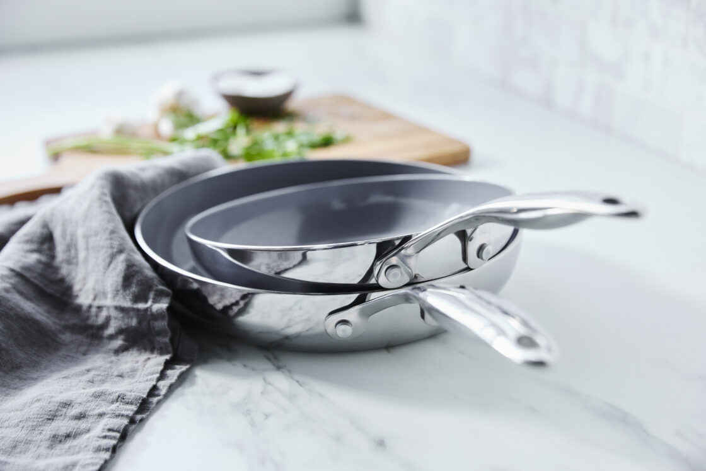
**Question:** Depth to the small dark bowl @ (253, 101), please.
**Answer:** The camera is 125 centimetres from the small dark bowl @ (253, 101).

